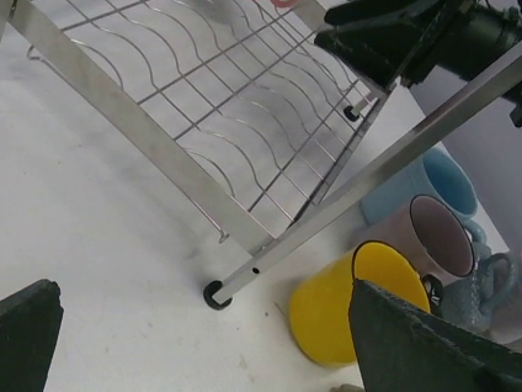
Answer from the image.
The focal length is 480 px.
1. is the yellow cup at [324, 314] more right than the gripper fingers
Yes.
2. Given the gripper's current pointing direction, how far ahead of the fingertips is the yellow cup at [324, 314] (mm)?
114
